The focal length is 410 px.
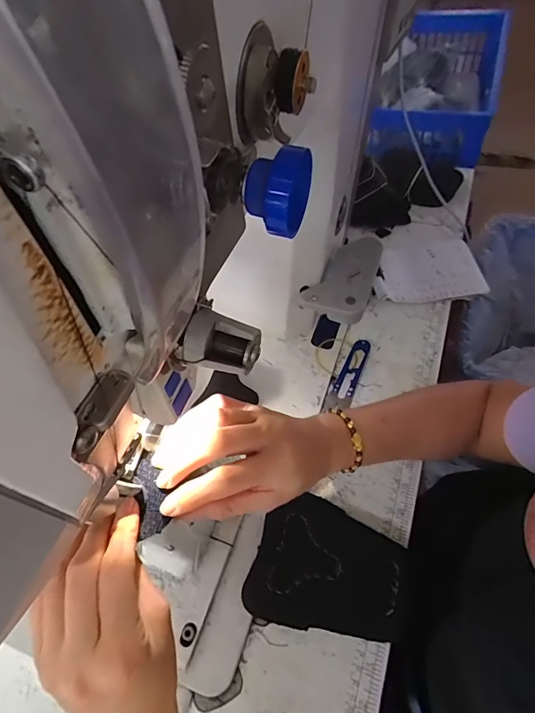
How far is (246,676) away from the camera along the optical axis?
0.344 m

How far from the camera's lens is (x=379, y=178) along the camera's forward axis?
59.4 cm

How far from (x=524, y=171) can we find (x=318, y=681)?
1.835 m

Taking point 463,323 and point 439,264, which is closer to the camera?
point 439,264

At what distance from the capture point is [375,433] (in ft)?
1.130

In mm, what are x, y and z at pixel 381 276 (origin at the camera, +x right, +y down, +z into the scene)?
(147, -103, 530)

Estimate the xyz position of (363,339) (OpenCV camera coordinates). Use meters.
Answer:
(0.119, -0.020, 0.507)

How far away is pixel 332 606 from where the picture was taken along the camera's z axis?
0.347 metres

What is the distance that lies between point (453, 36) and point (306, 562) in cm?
164.2

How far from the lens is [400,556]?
365mm

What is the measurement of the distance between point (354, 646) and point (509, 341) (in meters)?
0.833

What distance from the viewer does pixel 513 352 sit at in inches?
33.12

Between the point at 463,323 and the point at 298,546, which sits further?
the point at 463,323

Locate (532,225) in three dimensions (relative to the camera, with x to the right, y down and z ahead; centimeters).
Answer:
(49.8, -24.5, 77.2)

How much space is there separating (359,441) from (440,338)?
24.0 cm

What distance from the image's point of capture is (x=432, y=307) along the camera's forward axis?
1.709 feet

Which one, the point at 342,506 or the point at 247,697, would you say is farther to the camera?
the point at 342,506

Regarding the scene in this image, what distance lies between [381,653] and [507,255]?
30.05 inches

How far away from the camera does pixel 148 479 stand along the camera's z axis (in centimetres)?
25.2

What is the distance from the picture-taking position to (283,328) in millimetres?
501

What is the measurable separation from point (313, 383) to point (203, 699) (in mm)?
308

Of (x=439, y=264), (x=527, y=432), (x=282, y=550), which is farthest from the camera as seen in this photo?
(x=439, y=264)

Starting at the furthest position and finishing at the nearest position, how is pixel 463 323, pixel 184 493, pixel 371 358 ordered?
1. pixel 463 323
2. pixel 371 358
3. pixel 184 493
